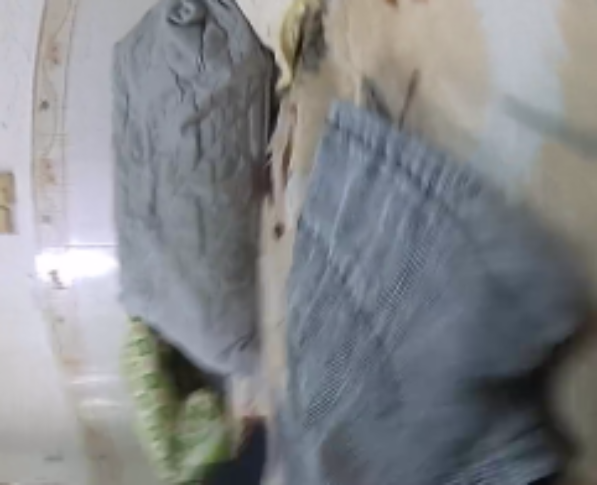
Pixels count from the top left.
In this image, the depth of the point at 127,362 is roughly one hundred three centimetres.
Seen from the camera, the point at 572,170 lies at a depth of eight centimetres.
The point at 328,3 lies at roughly thirty-four centimetres from the camera.
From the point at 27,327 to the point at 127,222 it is sixty-nine centimetres.
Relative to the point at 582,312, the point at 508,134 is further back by three centimetres.
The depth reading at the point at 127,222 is seventy-five centimetres.
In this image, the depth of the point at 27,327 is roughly one hundred eleven centimetres.
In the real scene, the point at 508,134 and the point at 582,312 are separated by five centimetres, point to point.
